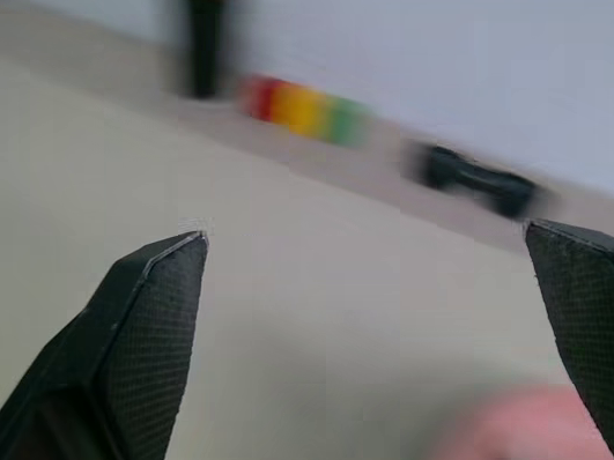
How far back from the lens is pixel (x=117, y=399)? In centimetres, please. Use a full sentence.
The distance from the camera to pixel (x=117, y=399) is 6.2 centimetres.
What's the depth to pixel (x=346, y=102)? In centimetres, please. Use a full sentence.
Pixel (x=346, y=102) lies at roughly 49.9 centimetres from the camera.
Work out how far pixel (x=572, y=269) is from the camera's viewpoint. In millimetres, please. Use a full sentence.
Pixel (x=572, y=269) appears at a camera distance of 82 millimetres.
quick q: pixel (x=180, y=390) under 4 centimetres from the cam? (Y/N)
N.
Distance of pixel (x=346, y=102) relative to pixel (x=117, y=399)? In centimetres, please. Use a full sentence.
From pixel (x=117, y=399) to pixel (x=346, y=102) it is 47.1 centimetres.
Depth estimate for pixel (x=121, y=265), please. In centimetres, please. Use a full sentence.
Pixel (x=121, y=265) lies at roughly 7.6 centimetres from the camera.
